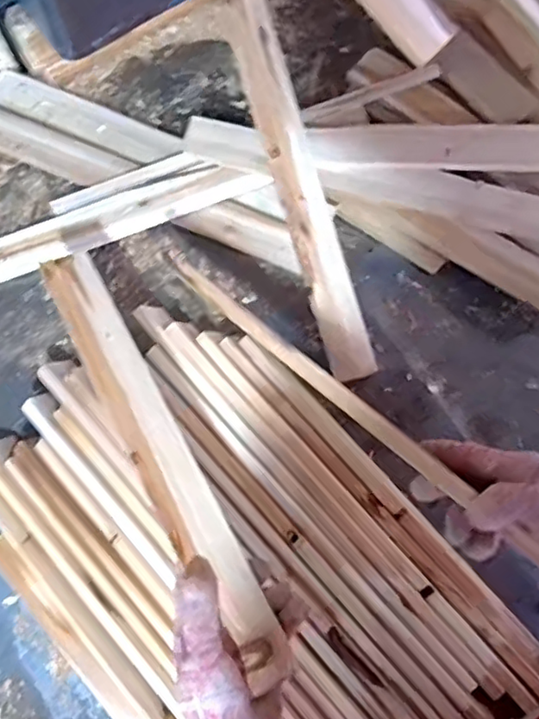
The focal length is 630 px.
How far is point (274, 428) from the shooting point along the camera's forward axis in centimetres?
66.2

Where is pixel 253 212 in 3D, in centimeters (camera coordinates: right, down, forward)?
(-1.9, -17.8, 76.2)

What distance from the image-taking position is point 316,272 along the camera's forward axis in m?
0.709

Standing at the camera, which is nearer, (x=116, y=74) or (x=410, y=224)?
(x=410, y=224)

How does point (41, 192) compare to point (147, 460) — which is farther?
point (41, 192)

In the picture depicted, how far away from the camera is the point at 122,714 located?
598mm

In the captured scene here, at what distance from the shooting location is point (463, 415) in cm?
71.1

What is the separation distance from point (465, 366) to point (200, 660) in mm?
441

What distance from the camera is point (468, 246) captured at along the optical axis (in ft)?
2.344

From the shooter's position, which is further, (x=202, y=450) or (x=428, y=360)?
(x=428, y=360)

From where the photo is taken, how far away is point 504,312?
743 millimetres

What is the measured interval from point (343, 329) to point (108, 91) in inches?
18.03

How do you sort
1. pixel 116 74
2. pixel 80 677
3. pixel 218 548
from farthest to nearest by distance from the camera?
pixel 116 74 → pixel 80 677 → pixel 218 548

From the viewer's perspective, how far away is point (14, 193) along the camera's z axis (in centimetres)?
78.6

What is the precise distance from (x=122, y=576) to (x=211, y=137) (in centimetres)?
50.3

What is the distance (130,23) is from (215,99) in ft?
0.550

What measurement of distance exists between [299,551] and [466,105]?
1.795ft

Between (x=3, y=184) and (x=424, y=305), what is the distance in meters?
0.552

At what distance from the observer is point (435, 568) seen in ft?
2.033

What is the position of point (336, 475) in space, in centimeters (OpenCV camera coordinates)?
(6.9, 11.9, 65.0)

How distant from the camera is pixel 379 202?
0.726m

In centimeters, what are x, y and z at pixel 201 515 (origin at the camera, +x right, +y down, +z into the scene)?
(-5.8, 13.2, 52.5)

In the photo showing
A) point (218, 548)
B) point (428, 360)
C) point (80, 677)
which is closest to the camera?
point (218, 548)
